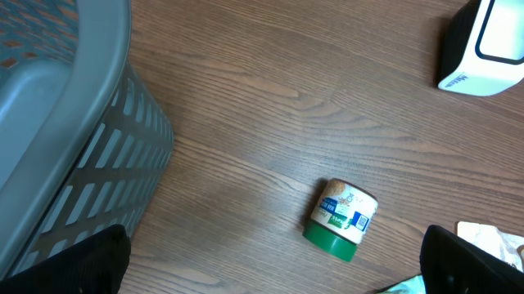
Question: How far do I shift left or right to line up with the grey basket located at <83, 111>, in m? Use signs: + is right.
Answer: -0.065

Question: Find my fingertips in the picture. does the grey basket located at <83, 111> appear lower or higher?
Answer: higher

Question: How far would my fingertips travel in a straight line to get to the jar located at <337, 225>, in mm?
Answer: 235

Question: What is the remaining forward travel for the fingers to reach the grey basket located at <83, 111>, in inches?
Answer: 0.9

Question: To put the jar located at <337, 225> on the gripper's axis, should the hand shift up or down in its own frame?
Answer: down

